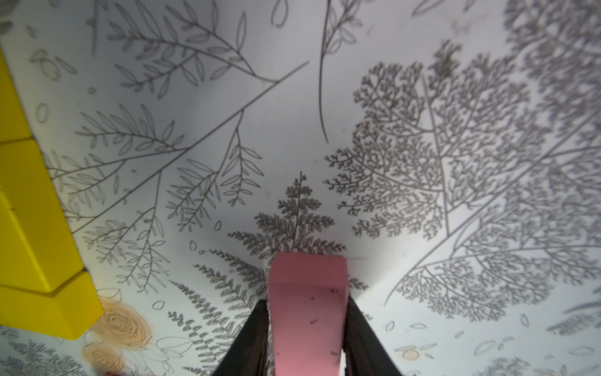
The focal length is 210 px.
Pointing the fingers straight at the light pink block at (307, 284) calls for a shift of 0.1 centimeters right and 2.3 centimeters up.
